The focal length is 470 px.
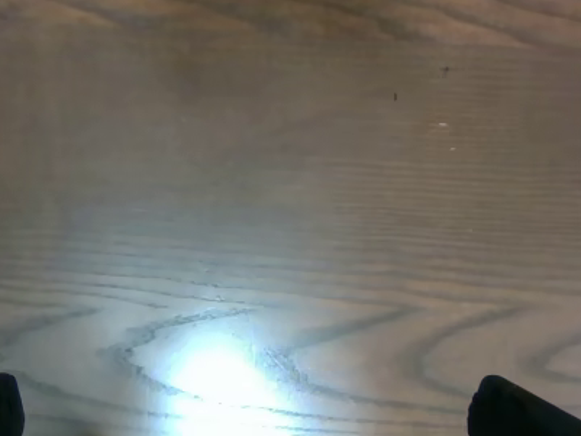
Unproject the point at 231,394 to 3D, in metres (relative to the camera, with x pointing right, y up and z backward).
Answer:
(-0.043, -0.126, -0.327)

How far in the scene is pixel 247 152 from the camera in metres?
0.309

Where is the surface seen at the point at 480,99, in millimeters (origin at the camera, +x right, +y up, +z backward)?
(126, 79, -330)

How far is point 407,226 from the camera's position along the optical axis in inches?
13.12

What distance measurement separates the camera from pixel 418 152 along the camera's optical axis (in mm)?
328

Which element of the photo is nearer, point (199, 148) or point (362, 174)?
point (199, 148)

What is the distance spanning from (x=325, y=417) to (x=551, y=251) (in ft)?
0.662

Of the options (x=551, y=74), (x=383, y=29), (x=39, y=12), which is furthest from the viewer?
(x=551, y=74)

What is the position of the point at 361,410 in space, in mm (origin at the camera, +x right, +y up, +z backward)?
(51, -141, -345)

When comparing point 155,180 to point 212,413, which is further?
point 212,413

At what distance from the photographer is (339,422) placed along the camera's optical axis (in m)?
0.344

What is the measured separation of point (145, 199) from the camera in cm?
30.2

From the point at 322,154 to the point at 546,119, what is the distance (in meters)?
0.157

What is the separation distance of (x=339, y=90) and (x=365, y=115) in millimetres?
24

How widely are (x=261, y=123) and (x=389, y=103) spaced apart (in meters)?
0.085

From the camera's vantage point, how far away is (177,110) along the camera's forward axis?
0.979ft

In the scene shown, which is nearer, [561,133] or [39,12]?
[39,12]

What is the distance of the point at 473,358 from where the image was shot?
1.162 feet

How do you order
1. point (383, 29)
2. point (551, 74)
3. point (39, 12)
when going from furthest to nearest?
point (551, 74) → point (383, 29) → point (39, 12)

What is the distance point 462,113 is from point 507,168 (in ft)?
0.166

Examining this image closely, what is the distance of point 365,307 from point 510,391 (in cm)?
25.3

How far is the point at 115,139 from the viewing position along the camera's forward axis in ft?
0.964

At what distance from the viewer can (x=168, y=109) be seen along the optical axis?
297 mm
